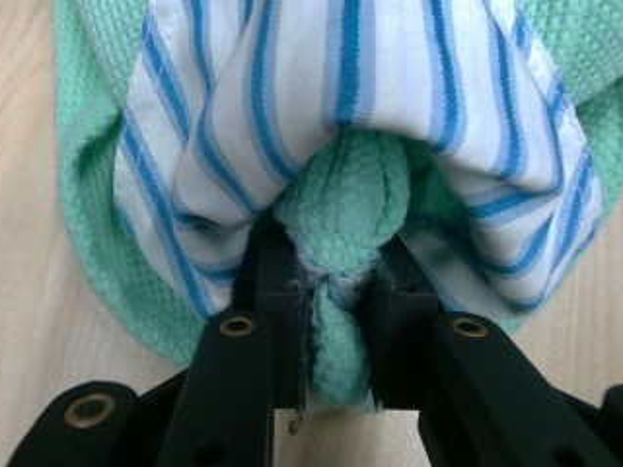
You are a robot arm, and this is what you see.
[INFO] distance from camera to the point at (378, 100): 5.7 centimetres
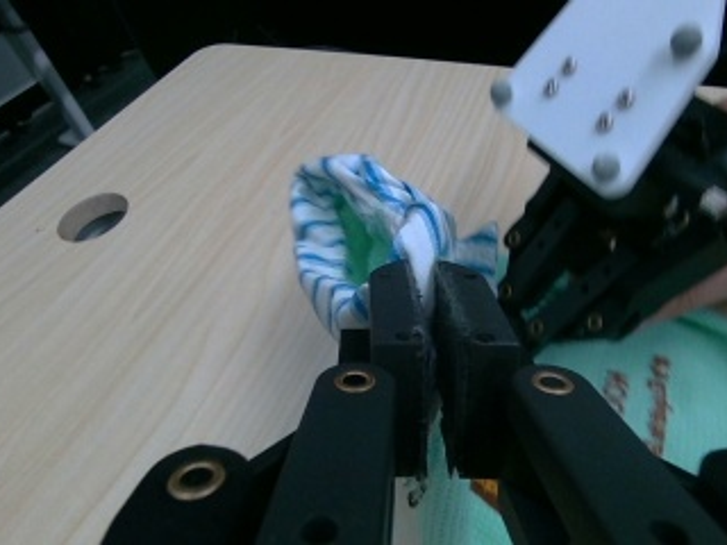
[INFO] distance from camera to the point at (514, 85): 14.3 centimetres
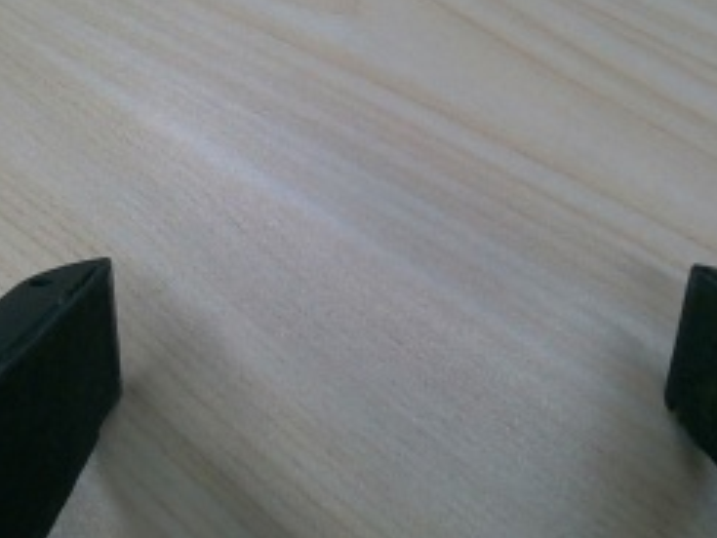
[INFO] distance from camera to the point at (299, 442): 9.7 centimetres
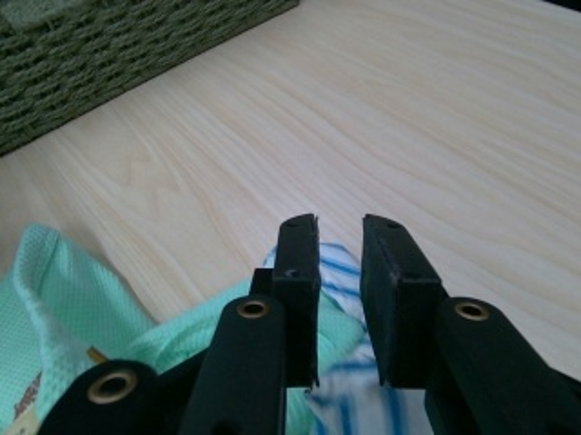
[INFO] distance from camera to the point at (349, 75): 30.5 centimetres
